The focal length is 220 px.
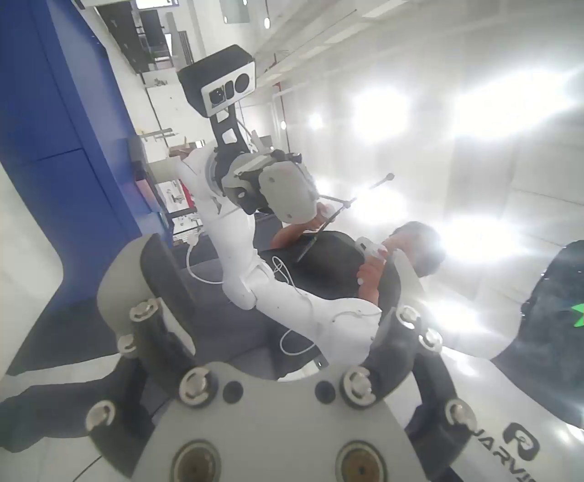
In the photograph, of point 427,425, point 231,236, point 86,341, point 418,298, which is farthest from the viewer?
point 86,341

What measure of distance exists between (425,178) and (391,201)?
3.226ft

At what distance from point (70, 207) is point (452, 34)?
6.36 m

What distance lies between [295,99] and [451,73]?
4.50m

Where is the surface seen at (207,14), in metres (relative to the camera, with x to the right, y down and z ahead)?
(-2.085, -6.200, 5.504)

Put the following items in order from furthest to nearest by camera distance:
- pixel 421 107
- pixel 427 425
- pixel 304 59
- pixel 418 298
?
pixel 304 59 → pixel 421 107 → pixel 418 298 → pixel 427 425

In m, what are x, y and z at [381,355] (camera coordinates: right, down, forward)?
(0.033, 0.038, 0.072)

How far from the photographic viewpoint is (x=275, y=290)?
473 mm

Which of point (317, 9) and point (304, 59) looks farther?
point (304, 59)

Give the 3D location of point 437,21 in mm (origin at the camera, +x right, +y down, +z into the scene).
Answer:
(3046, -4369, 3846)

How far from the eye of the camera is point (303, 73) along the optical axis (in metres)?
6.56

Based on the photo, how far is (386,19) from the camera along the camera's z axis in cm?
448.9

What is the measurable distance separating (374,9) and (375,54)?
0.96 meters

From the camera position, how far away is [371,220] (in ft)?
18.56

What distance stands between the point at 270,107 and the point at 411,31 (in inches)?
176.10

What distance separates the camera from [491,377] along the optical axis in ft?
0.83

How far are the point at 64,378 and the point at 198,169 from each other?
0.97 metres

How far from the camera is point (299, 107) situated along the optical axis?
713.6 cm

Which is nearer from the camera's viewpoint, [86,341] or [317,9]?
[86,341]

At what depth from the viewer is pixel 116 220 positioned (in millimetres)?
468

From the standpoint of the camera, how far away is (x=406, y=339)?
75 millimetres

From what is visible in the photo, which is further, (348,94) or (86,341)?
(348,94)

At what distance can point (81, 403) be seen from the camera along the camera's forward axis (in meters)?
0.55
